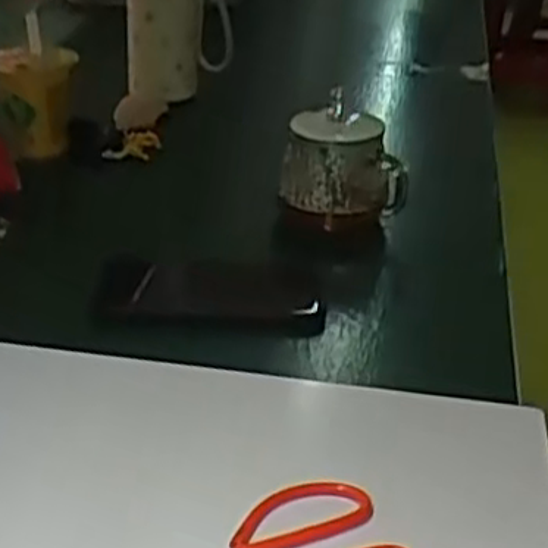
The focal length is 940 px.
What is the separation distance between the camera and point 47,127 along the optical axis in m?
0.91

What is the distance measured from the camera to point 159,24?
102.5 centimetres

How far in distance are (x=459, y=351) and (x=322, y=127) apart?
0.833 ft

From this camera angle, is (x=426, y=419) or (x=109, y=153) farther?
(x=109, y=153)

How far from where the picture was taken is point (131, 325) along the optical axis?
26.14 inches

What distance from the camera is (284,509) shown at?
17.61 inches

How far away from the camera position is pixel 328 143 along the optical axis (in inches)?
29.69

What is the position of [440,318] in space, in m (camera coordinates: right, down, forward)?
(0.149, 0.041, 0.865)

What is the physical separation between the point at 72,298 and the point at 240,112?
638mm

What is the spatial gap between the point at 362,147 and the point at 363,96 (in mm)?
418

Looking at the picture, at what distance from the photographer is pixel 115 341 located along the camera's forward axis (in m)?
0.67

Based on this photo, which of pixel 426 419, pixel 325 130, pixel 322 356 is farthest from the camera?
pixel 325 130

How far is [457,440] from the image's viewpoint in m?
0.55

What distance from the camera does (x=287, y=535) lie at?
0.43 m

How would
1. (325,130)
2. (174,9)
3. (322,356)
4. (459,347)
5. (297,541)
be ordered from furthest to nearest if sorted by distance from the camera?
(174,9) → (459,347) → (325,130) → (322,356) → (297,541)

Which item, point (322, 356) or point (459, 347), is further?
point (459, 347)

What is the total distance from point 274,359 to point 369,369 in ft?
0.28

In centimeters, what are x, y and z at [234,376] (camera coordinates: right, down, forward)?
(-2.3, 6.1, 55.7)

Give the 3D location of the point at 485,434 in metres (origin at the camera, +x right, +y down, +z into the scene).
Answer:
(0.121, 0.092, 0.548)

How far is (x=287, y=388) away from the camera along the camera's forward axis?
55.7 centimetres

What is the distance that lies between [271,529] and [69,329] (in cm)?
28.3

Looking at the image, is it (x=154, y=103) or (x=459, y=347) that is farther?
(x=154, y=103)

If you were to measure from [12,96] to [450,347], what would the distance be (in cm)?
46.5
